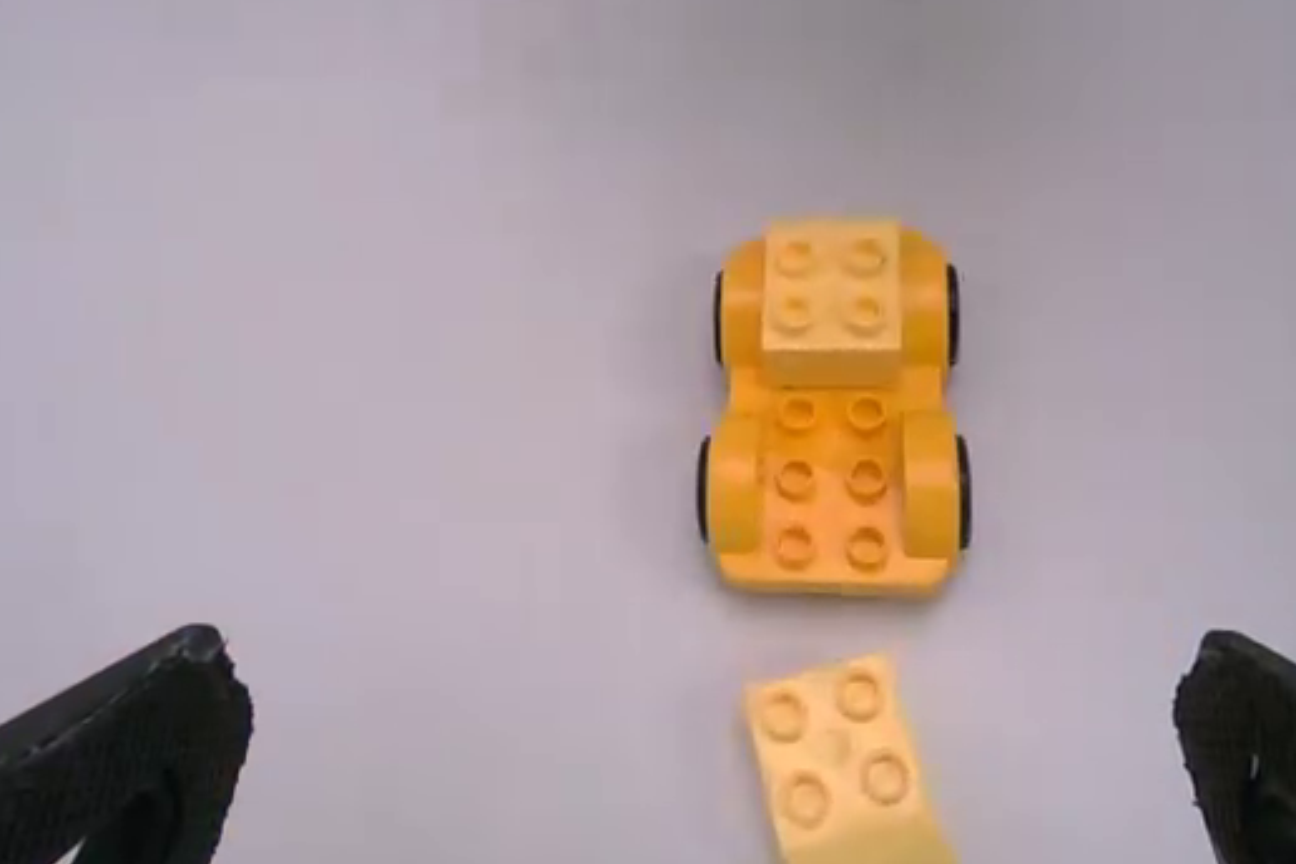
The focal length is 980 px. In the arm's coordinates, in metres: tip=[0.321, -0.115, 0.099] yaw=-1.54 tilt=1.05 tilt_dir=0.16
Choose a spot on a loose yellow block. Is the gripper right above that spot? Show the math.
Loose yellow block: at (852, 787)
Going straight down, the gripper lands at: (838, 828)
Offset right in the image ≈ 0.003 m
Offset up in the image ≈ 0.007 m
Image right, in the arm's axes = (cos(yaw), sin(yaw)) = (cos(-1.54), sin(-1.54)) = (0.031, -1.000)
Image up, in the arm's axes = (-sin(yaw), cos(yaw)) = (1.000, 0.031)
Move = offset right × image right + offset up × image up = 0.003 × (0.031, -1.000) + 0.007 × (1.000, 0.031) = (0.007, -0.003) m
New position = tip + move = (0.321, -0.115) + (0.007, -0.003) = (0.328, -0.118) m
Length of the move = √(0.007² + (-0.003)²) = 0.008 m
Lined up (within 0.02 m)? 0.008 < 0.02, so yes
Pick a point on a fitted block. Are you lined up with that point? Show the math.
Fitted block: at (832, 302)
Going straight down, the gripper lands at: (838, 828)
Offset right in the image ≈ 0.008 m
Offset up in the image ≈ 0.108 m
Image right, in the arm's axes = (cos(yaw), sin(yaw)) = (cos(-1.54), sin(-1.54)) = (0.031, -1.000)
Image up, in the arm's axes = (-sin(yaw), cos(yaw)) = (1.000, 0.031)
Move = offset right × image right + offset up × image up = 0.008 × (0.031, -1.000) + 0.108 × (1.000, 0.031) = (0.108, -0.005) m
New position = tip + move = (0.321, -0.115) + (0.108, -0.005) = (0.429, -0.120) m
Length of the move = √(0.108² + (-0.005)²) = 0.108 m
Lined up (within 0.02 m)? 0.108 ≥ 0.02, so no
